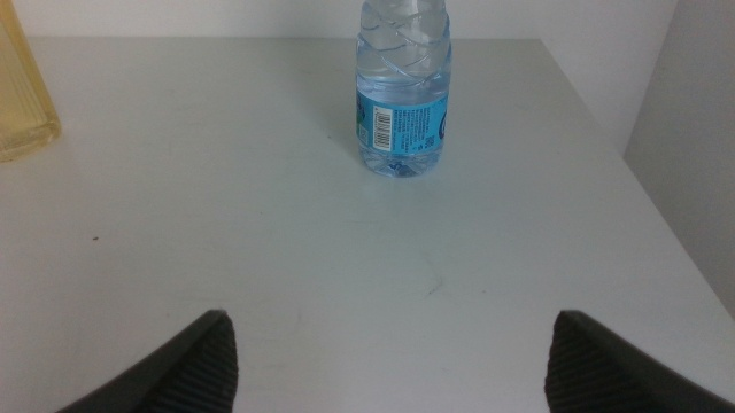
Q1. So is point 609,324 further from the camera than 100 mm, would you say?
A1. yes

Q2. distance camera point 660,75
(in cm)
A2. 59.0 cm

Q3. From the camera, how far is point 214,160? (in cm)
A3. 39.3 cm

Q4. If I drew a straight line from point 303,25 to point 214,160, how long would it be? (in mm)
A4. 263 mm

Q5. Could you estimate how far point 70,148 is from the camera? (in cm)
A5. 40.8 cm

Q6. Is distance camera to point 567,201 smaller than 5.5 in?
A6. no

